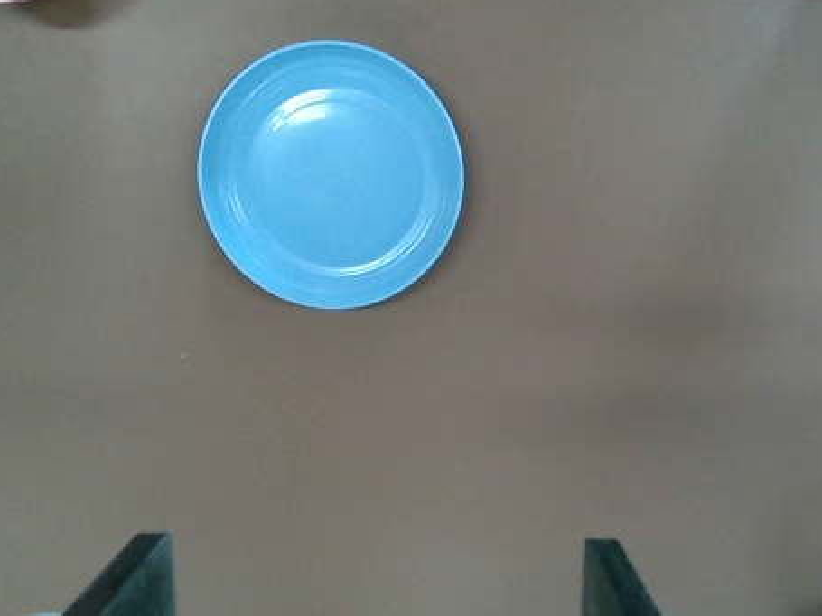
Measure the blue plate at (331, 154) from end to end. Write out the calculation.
True size: about 20.0 cm
Opposite edges: (331, 42), (331, 308)
Size in the image = 308 - 42 = 266 px
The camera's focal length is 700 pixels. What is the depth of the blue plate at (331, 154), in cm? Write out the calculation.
Distance = focal length * true size / size in the image = 700 * 20.0 / 266 = 52.6 cm
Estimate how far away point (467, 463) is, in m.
0.595
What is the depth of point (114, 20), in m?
0.523
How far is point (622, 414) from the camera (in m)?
0.585
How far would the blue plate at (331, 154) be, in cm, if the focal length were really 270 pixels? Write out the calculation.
Distance = focal length * true size / size in the image = 270 * 20.0 / 266 = 20.3 cm
